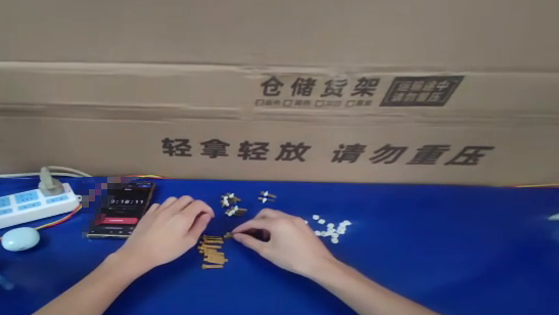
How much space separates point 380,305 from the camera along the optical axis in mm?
308

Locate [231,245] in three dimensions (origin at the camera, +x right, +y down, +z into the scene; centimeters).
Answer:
(-5.9, 15.1, 41.7)

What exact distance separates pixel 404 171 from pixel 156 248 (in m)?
0.442

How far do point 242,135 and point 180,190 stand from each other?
0.152 metres

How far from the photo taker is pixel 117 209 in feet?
1.480

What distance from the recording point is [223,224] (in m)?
0.458

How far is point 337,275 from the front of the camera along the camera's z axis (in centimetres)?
34.3

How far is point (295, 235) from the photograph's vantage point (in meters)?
0.379

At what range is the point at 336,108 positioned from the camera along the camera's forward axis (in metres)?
0.502

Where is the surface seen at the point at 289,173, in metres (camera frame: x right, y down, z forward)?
(0.017, 0.037, 0.585)

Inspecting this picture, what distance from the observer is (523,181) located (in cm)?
64.0

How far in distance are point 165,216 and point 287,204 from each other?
0.271 m

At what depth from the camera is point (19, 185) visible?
0.523 m

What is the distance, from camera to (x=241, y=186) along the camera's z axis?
0.575 meters

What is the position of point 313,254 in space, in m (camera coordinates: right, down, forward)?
(0.043, 0.142, 0.366)
